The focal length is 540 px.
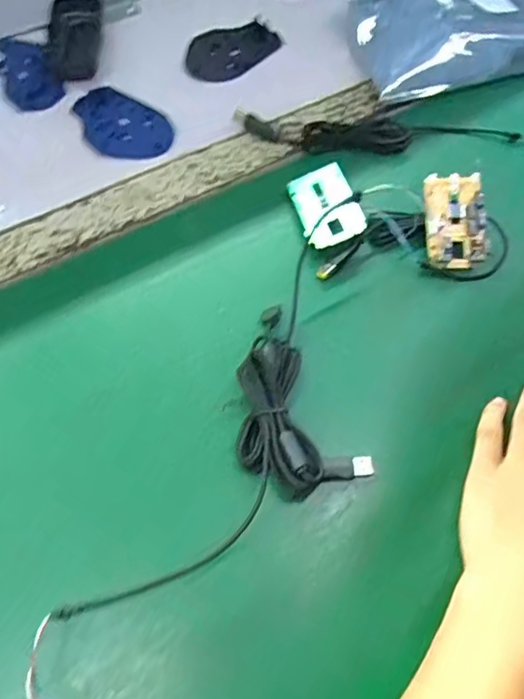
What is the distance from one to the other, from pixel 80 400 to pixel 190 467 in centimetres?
10.8

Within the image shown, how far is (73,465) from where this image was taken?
0.46 meters

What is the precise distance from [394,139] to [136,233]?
25.6cm

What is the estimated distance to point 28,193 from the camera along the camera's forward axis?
481 mm

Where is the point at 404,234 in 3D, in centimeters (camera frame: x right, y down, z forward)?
(11.8, -9.6, 44.8)

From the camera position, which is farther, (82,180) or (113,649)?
(82,180)

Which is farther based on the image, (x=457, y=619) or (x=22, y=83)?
(x=22, y=83)

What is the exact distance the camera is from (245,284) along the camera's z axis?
0.43m

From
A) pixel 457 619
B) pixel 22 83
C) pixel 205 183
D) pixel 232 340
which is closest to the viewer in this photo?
pixel 457 619

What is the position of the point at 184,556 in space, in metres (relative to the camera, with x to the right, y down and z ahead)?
(-0.068, 0.182, 0.474)

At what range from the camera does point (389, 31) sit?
578mm

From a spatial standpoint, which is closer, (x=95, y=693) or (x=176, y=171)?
(x=95, y=693)

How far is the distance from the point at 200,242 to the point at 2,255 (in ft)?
0.54

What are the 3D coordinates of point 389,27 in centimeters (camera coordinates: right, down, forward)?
(13.7, -34.4, 57.6)

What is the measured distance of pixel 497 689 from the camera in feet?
0.94

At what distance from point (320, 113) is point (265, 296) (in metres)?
0.23

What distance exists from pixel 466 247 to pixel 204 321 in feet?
0.72

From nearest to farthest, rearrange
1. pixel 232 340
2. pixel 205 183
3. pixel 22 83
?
pixel 232 340
pixel 205 183
pixel 22 83

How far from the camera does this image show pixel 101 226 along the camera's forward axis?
0.46 meters

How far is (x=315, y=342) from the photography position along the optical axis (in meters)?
0.44

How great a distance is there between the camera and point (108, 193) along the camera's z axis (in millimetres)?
476

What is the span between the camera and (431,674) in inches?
11.66

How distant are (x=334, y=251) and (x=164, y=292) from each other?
0.465ft
